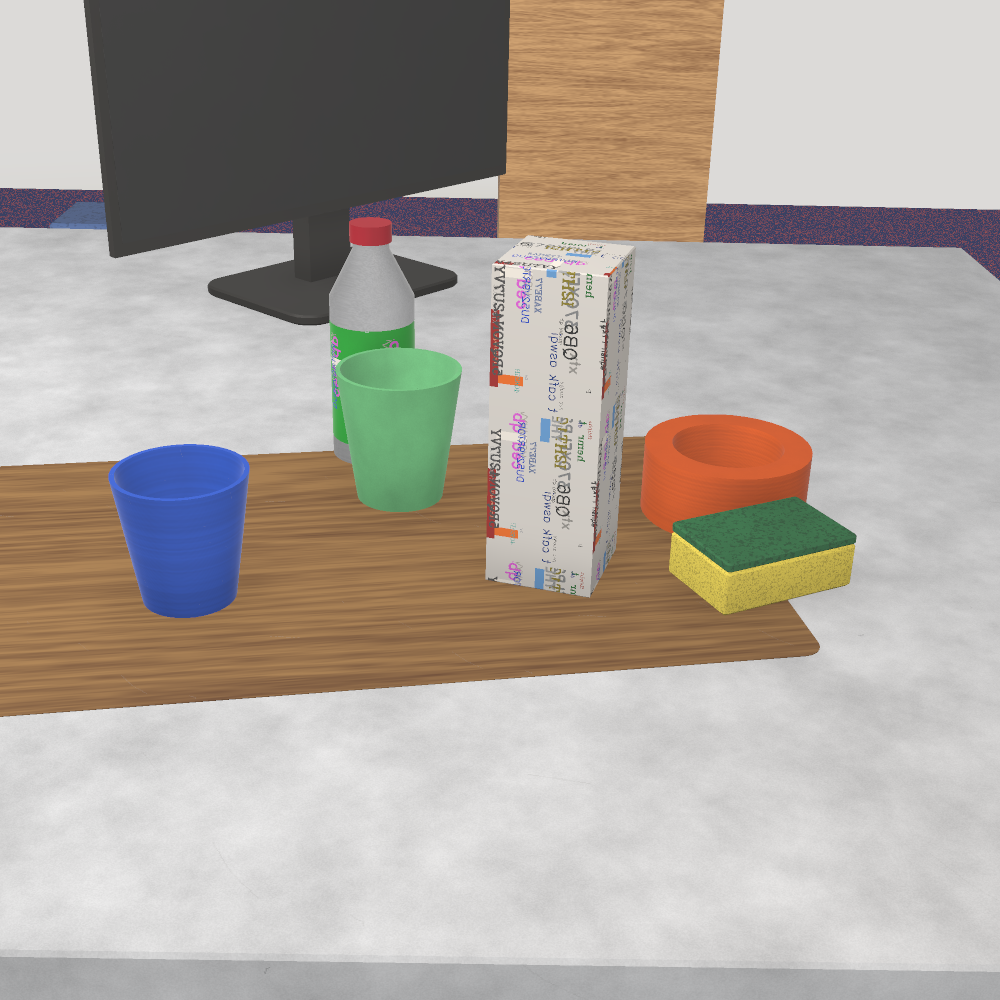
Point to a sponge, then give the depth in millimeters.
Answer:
(761, 554), 812 millimeters

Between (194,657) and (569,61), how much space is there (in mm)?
2069

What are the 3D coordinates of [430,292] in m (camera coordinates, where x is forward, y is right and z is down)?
(1.394, -0.071, -0.212)

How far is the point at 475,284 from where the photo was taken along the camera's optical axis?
56.32 inches

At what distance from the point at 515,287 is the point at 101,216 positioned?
2.514 m

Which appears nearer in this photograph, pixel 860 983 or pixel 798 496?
pixel 860 983

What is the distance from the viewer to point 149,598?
0.800 metres

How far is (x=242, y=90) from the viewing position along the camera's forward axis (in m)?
1.243

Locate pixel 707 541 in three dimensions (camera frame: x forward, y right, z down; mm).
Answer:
(825, 126, 25)

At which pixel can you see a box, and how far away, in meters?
(557, 411), 0.787 meters

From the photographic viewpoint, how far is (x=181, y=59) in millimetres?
1186

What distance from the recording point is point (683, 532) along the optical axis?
2.749 ft

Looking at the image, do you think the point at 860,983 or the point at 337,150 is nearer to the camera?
the point at 860,983

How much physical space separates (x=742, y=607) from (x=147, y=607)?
354 millimetres

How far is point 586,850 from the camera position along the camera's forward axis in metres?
0.621

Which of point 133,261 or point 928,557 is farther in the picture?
point 133,261

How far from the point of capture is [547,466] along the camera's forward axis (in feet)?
2.636

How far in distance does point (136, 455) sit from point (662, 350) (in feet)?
1.922

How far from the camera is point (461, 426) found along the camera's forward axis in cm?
107.6
